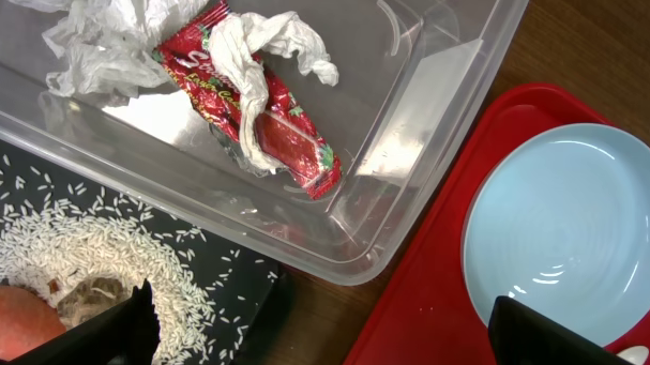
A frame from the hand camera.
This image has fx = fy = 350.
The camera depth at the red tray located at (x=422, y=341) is 28.1 centimetres.
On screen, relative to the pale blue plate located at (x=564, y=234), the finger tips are lower.
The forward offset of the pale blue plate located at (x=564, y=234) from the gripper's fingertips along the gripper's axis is 16.9 centimetres.
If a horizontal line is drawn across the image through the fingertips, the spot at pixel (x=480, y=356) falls below it.
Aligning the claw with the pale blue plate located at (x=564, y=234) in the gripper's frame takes 19.9 centimetres right and 8.5 centimetres down.
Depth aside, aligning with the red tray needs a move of 8.0 centimetres right and 16.1 centimetres down.
